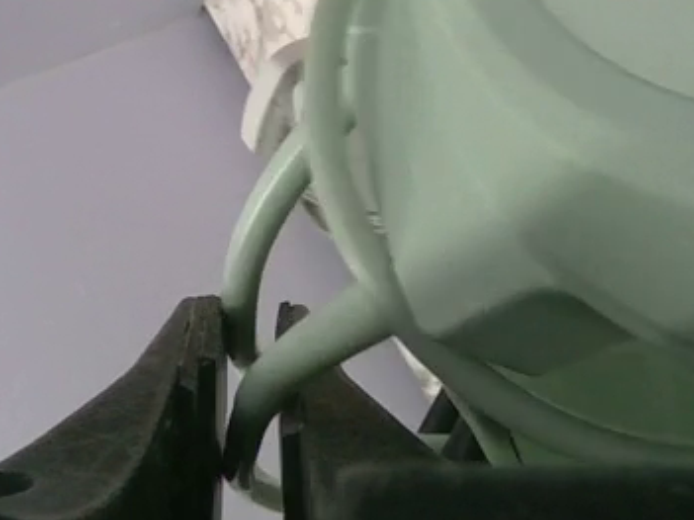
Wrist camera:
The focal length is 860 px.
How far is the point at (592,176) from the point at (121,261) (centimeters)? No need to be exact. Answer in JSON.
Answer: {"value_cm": 88}
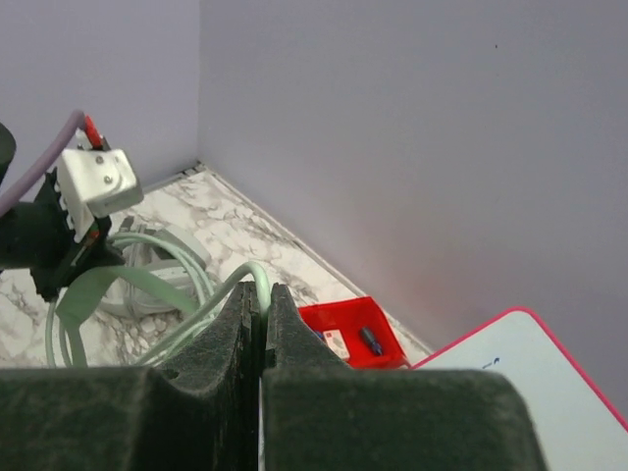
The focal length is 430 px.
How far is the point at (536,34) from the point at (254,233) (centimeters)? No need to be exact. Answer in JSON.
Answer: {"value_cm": 60}
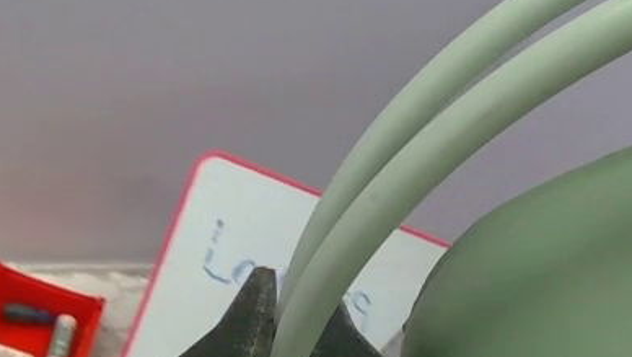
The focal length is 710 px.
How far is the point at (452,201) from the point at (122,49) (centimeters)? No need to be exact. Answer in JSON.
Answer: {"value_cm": 57}
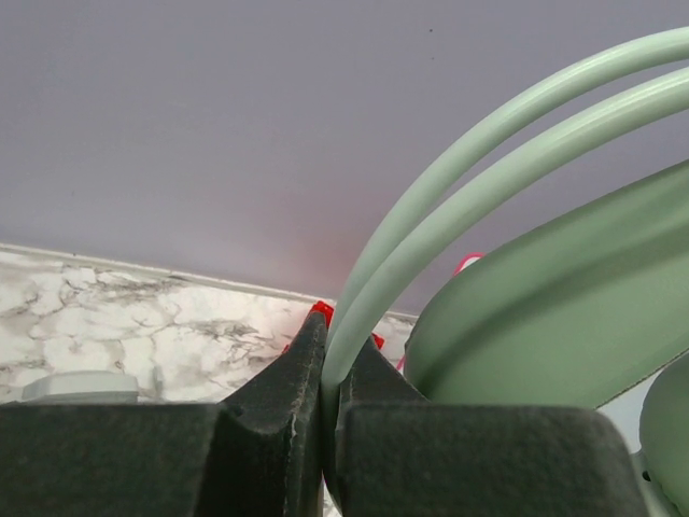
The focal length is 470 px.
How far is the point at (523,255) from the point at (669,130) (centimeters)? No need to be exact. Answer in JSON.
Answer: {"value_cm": 65}
